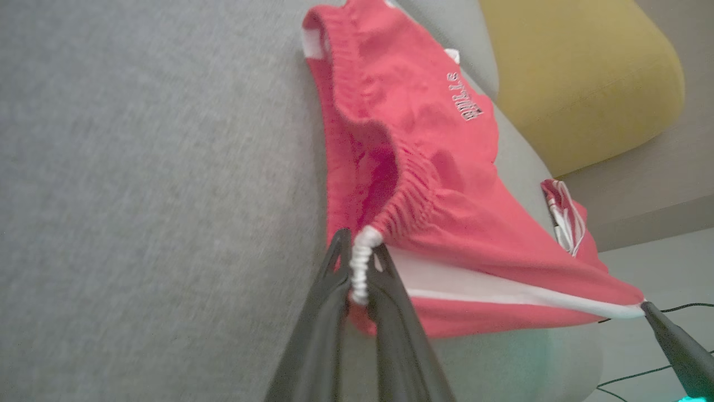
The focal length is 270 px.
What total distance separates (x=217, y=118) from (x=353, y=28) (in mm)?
115

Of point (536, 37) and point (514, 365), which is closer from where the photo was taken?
point (514, 365)

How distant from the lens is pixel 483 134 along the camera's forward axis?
0.303m

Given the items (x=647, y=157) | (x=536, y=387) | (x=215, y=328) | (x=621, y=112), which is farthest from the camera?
(x=647, y=157)

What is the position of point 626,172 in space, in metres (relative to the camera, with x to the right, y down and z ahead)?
(0.775, -0.115, 0.749)

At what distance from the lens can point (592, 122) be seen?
643mm

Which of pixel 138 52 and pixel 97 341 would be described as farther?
pixel 138 52

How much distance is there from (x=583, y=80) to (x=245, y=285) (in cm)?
85.4

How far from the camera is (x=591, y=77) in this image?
0.619 m

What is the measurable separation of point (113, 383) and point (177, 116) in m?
0.114

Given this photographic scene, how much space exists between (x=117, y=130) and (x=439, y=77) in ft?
0.893

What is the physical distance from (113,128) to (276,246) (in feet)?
0.282

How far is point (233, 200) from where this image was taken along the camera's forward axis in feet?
0.434

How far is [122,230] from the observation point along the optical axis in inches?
4.14

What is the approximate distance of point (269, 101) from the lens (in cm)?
15.7

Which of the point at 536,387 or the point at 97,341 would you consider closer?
the point at 97,341

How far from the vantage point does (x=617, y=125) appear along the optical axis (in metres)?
0.637

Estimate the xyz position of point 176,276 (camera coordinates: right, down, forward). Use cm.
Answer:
(-7.6, 2.7, 11.3)

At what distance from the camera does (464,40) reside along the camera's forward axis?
0.605 m

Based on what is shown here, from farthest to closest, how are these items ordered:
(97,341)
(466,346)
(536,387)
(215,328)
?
1. (536,387)
2. (466,346)
3. (215,328)
4. (97,341)

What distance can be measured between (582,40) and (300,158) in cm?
89.0

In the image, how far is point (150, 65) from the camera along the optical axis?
0.124 meters

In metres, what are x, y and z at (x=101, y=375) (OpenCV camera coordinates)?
(-0.095, 0.060, 0.095)
